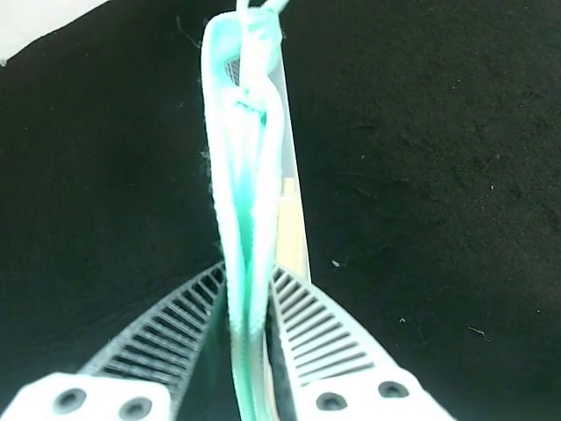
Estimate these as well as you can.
**Question:** Report the point-to-point distance between pixel [386, 85] and pixel [42, 245]. In mm, please.
**Answer:** 294 mm

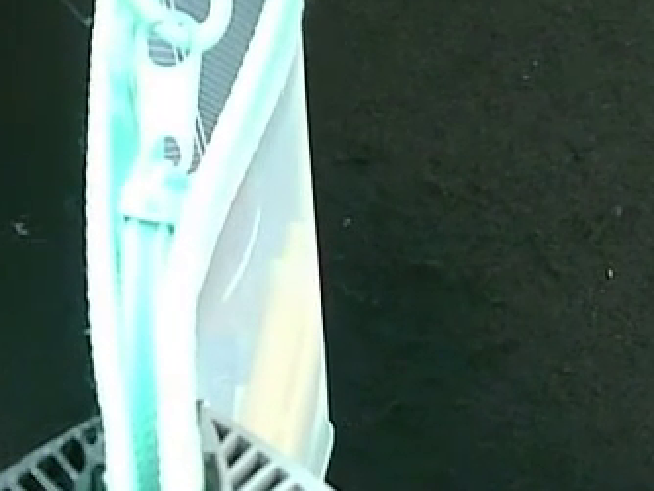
**Question:** Report the point-to-point distance between pixel [65, 366] and pixel [51, 272]. In mm, please.
**Answer:** 34 mm

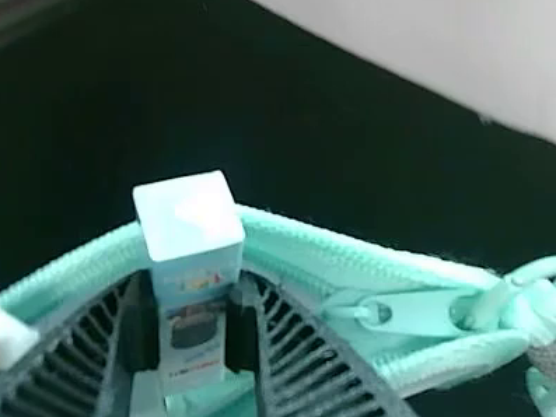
**Question:** Report the point-to-point distance between pixel [51, 356] and pixel [168, 263]. In mm, please.
**Answer:** 26 mm

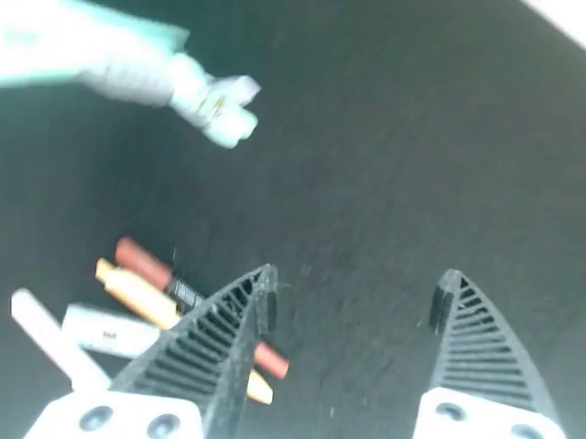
**Question:** Report the point-to-point distance between pixel [363, 312] and pixel [226, 232]. In mm, please.
**Answer:** 116 mm

